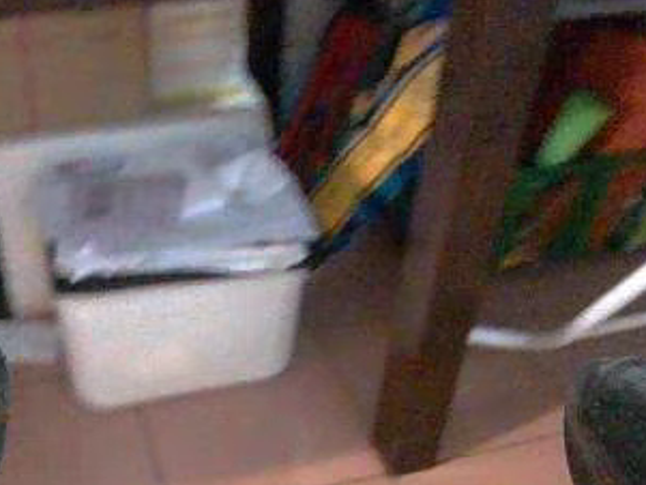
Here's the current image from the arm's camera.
the spot at (421, 59) depth value: 100.7 centimeters
straight-line distance the white bin at (177, 297) to the spot at (389, 376): 25.6 centimeters
the white bin at (177, 297) camera depth: 98.6 centimeters
camera proximity the spot at (426, 333) vs the spot at (185, 71): The spot at (426, 333)
the spot at (389, 376) vs the spot at (307, 198) farther: The spot at (307, 198)
lens-to-spot at (149, 277) distance: 95.5 centimeters
depth of the spot at (26, 54): 100.8 centimeters
